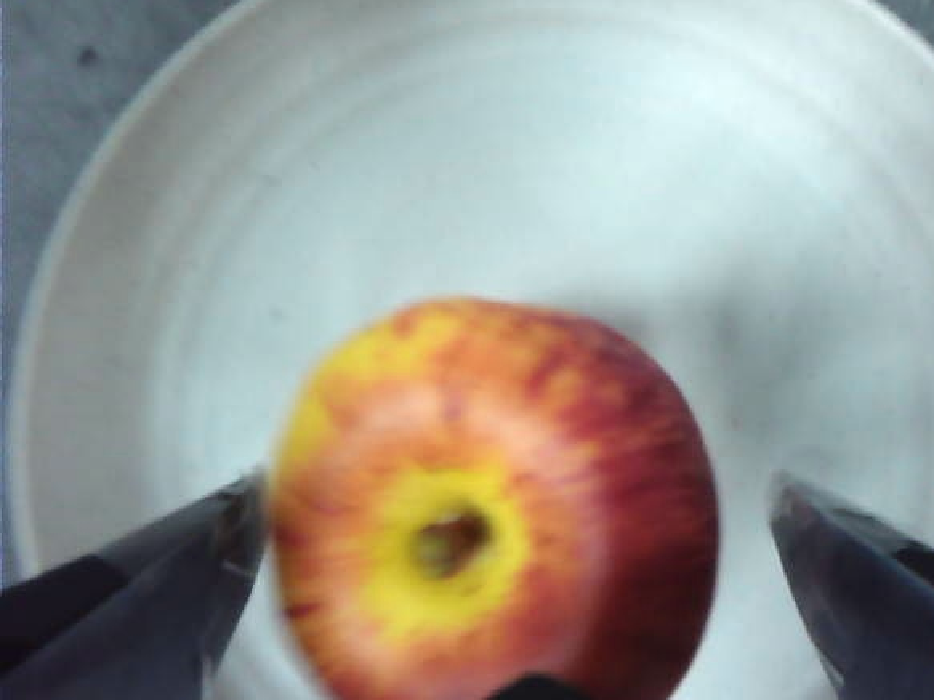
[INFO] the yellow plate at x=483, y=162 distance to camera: 6.7 inches.
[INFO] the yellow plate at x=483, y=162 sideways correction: Left by 0.4 inches.
